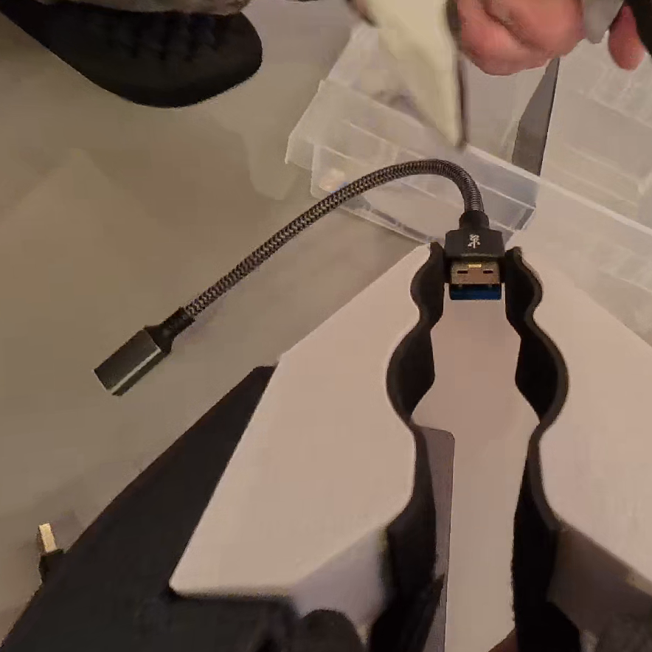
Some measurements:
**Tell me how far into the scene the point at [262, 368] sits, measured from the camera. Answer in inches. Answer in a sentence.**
The point at [262, 368] appears at a camera distance of 4 in.

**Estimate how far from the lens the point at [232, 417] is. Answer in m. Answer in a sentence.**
Seen from the camera, the point at [232, 417] lies at a depth of 0.09 m.

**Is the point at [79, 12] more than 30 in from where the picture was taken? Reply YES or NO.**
NO

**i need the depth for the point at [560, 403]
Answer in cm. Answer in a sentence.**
The point at [560, 403] appears at a camera distance of 8 cm.

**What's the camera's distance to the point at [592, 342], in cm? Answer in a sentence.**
The point at [592, 342] lies at roughly 9 cm from the camera.

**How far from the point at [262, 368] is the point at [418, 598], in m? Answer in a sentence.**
In the real scene, the point at [418, 598] and the point at [262, 368] are separated by 0.24 m, point to point.

